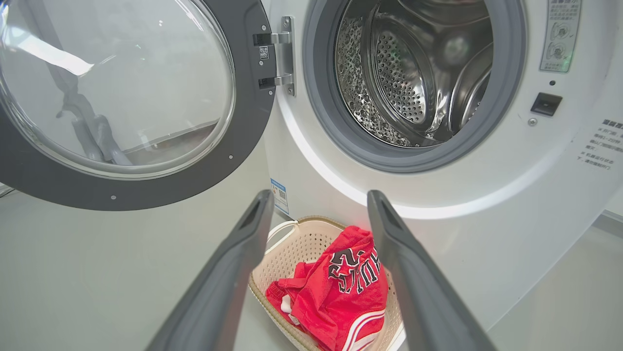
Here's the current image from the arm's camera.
- the door hinge at (289, 58) vs the spot at pixel (358, 84) farther: the spot at pixel (358, 84)
- nearest pick (the spot at pixel (371, 75), the spot at pixel (575, 148)): the spot at pixel (575, 148)
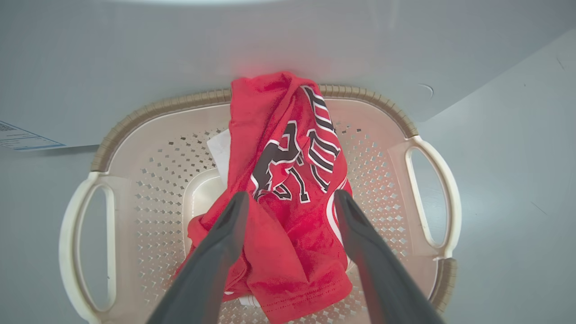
- the spot at pixel (487, 162) vs the clothes at (279, 135) farther: the spot at pixel (487, 162)
- nearest pick (the basket at (157, 108), the spot at pixel (239, 307)): the basket at (157, 108)
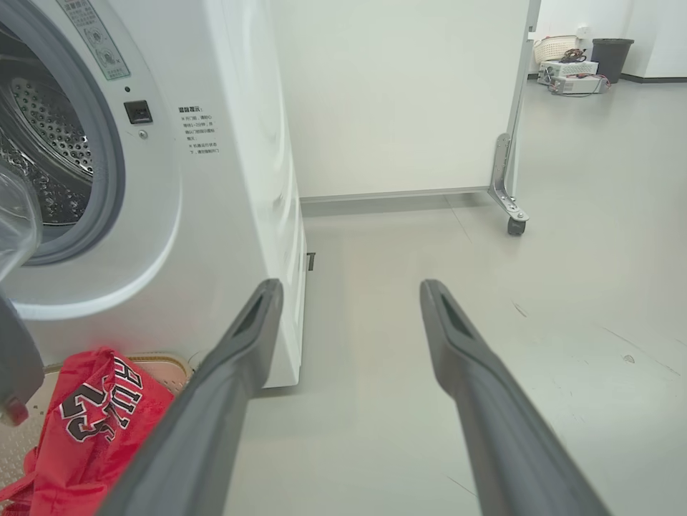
- the spot at pixel (23, 142) vs the caster at (514, 225) farther: the caster at (514, 225)
- nearest pick (the spot at pixel (377, 211), the spot at pixel (359, 269)): the spot at pixel (359, 269)
